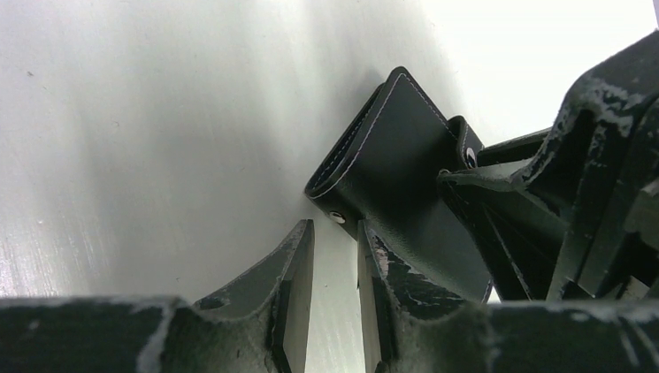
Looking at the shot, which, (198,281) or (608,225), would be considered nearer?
(608,225)

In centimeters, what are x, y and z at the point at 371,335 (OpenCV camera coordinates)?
(1.1, 4.0, 10.2)

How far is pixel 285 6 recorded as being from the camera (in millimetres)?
158

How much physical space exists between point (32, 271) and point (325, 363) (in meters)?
0.10

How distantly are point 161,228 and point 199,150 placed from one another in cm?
2.9

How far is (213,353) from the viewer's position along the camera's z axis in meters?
0.05

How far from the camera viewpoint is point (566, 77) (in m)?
0.29

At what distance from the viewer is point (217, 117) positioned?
138 mm

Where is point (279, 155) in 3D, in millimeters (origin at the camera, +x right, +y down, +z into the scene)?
(-19, -12, 149)

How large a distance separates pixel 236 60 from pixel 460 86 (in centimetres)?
13.2

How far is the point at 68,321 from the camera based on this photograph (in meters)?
0.03

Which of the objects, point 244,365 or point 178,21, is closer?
point 244,365

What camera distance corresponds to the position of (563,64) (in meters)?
0.29

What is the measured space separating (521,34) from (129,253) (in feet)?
0.89

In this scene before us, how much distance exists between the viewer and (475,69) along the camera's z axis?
0.23 metres

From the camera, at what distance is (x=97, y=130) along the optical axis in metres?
0.12

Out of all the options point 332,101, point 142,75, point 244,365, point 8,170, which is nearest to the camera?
point 244,365

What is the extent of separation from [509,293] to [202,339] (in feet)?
0.41

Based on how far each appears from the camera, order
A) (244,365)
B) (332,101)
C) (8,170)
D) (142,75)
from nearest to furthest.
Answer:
(244,365) → (8,170) → (142,75) → (332,101)

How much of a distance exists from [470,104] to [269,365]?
0.20 metres

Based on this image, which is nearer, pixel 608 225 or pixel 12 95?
pixel 608 225

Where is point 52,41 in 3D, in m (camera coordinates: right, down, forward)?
(-0.082, -0.043, 0.114)

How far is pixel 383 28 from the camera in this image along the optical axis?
0.19m
